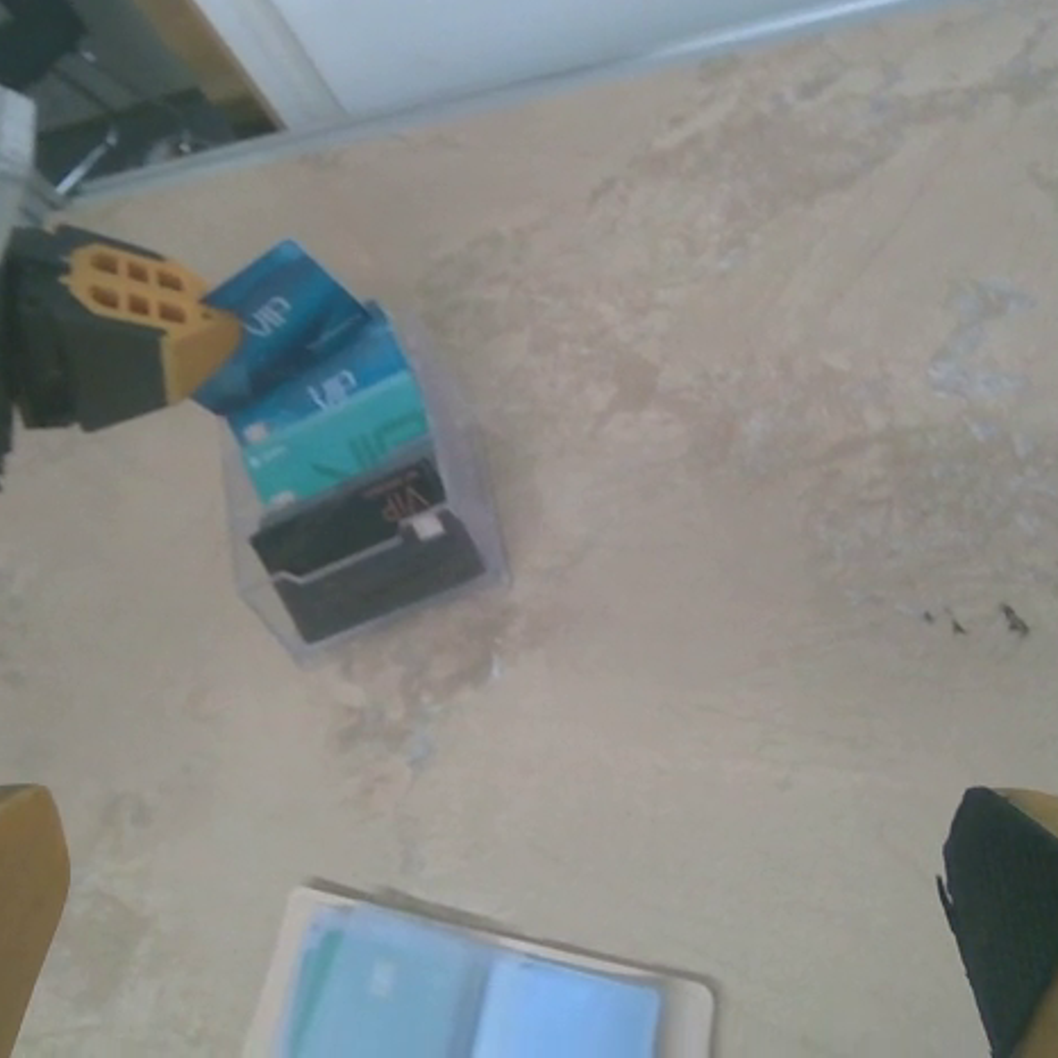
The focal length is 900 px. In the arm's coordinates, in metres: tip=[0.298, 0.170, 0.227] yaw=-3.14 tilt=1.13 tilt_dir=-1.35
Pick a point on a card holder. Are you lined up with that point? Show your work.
Card holder: at (484, 1018)
Where the gripper would land if it went straight down: (822, 1025)
Offset right in the image ≈ -0.103 m
Offset up in the image ≈ 0.005 m
Image right, in the arm's axes = (cos(yaw), sin(yaw)) = (cos(-3.14), sin(-3.14)) = (-1.000, -0.002)
Image up, in the arm's axes = (-sin(yaw), cos(yaw)) = (0.002, -1.000)
Move = offset right × image right + offset up × image up = -0.103 × (-1.000, -0.002) + 0.005 × (0.002, -1.000) = (0.103, -0.005) m
Goal = tip + move = (0.298, 0.170) + (0.103, -0.005) = (0.401, 0.165) m
Distance to move = √(0.103² + (-0.005)²) = 0.103 m
Lined up (within 0.02 m)? 0.103 ≥ 0.02, so no
